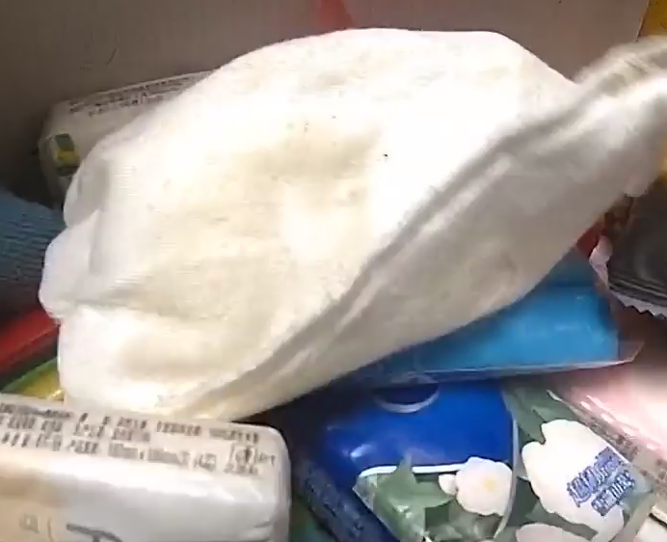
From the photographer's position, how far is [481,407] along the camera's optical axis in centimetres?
11.5

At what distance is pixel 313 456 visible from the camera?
0.356 feet

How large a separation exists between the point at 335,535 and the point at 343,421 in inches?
1.08

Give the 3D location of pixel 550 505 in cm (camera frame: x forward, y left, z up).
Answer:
(9.9, -4.1, -4.1)

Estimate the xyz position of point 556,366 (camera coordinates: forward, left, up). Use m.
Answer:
(0.115, -0.046, -0.018)

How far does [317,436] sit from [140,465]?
43 mm

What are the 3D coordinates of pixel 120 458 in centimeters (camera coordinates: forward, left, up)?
(7.4, 2.9, -2.4)

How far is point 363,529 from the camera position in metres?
0.105

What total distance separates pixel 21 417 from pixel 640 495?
11.4 centimetres

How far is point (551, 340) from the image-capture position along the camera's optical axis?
11.4 centimetres

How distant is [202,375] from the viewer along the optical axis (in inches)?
3.48

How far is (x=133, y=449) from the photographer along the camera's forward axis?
76 mm

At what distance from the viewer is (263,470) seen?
7.5cm

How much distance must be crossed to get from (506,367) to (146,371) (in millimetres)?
68

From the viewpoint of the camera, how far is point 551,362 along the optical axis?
0.114 meters

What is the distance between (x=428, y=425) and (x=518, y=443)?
1.8cm

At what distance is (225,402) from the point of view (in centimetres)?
8.8

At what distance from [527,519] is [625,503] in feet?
0.075
